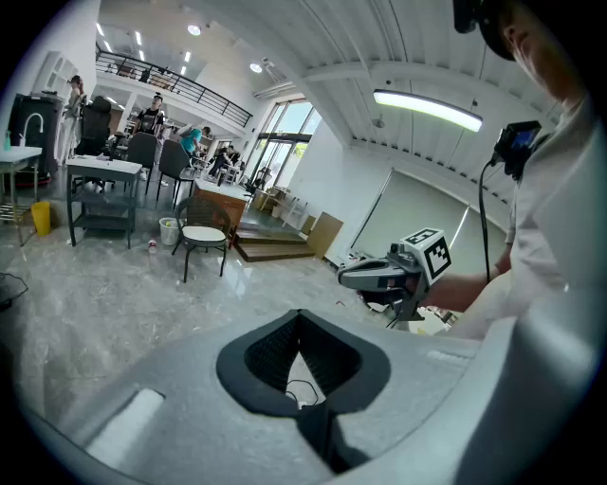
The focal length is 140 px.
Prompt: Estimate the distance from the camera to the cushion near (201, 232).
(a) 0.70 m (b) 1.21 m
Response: b

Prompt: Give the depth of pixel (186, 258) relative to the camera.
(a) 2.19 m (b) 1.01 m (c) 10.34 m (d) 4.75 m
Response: b

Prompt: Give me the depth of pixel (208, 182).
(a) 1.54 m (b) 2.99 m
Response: a

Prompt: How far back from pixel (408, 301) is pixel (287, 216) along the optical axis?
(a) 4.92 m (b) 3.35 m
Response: b

